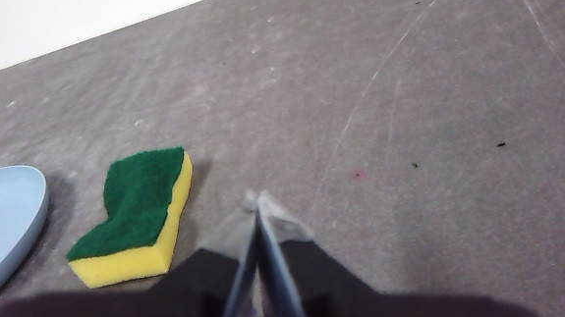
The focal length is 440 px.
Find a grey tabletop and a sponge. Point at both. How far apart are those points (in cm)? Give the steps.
Grey tabletop: at (408, 82), depth ≈ 36.0 cm
Sponge: at (136, 213), depth ≈ 29.5 cm
Gap across the image ≈ 22.3 cm
Depth gap = 36.0 − 29.5 = 6.5 cm
Straight-line distance = √(gap across the image² + depth gap²) = √(22.3² + 6.5²) = 23.2 cm
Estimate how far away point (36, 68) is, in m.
0.795
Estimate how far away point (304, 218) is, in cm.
28.5
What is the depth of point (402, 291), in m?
0.223
